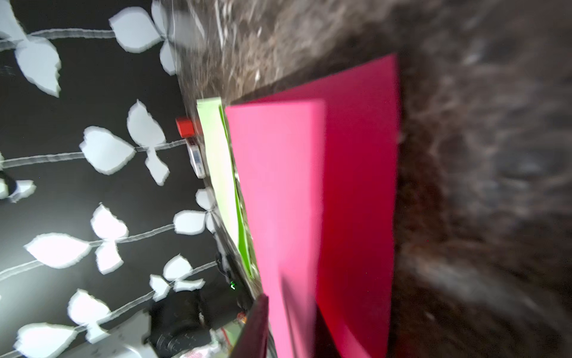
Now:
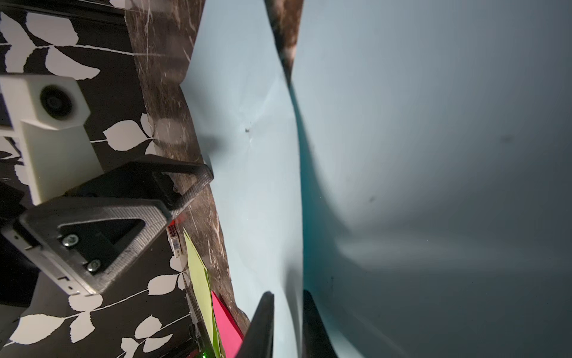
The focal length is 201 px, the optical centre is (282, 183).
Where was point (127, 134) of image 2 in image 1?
[137, 29]
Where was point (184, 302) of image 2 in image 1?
[214, 245]
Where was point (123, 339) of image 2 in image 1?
[152, 276]
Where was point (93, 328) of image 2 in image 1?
[121, 261]
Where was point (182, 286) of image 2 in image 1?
[212, 227]
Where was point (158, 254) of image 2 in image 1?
[183, 185]
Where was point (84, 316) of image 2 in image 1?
[111, 246]
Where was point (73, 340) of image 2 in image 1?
[102, 271]
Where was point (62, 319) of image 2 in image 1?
[87, 246]
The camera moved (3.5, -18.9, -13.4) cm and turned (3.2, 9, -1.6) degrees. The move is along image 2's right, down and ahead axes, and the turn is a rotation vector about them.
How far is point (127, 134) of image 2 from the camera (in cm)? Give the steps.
In image 1: (137, 29)
Lens distortion: small, but non-square pixels can throw off triangulation
Estimated depth: about 55.5 cm
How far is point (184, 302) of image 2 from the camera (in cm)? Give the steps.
In image 1: (214, 245)
Lens distortion: small, but non-square pixels can throw off triangulation
Estimated depth: about 75.0 cm
